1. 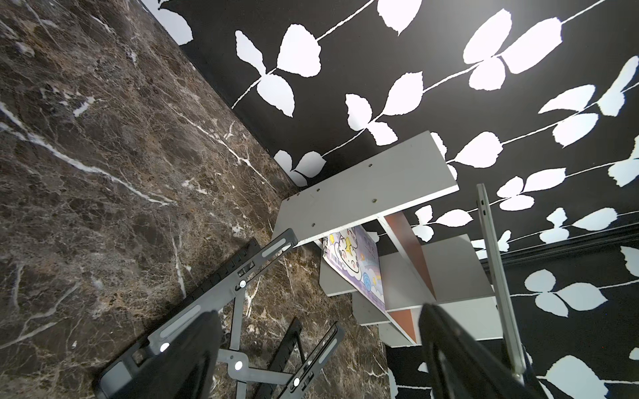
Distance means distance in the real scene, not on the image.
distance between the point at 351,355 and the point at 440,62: 0.694 m
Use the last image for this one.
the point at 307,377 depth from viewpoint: 0.343 m
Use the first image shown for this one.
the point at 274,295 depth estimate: 0.443 m
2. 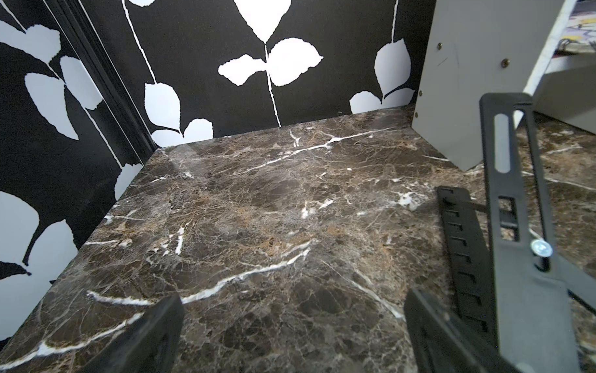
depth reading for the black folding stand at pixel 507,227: 0.138 m
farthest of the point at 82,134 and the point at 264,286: the point at 82,134
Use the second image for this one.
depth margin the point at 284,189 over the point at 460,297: 0.123 m
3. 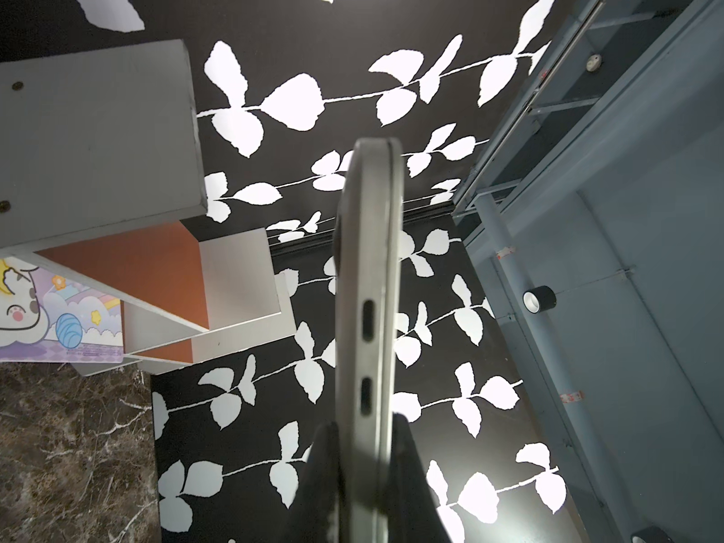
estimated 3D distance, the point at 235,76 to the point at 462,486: 0.939 m
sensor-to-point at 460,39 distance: 0.478 m
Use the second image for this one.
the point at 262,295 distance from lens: 0.192 m
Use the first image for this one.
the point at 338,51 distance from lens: 0.471 m
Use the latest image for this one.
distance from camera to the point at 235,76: 0.416 m
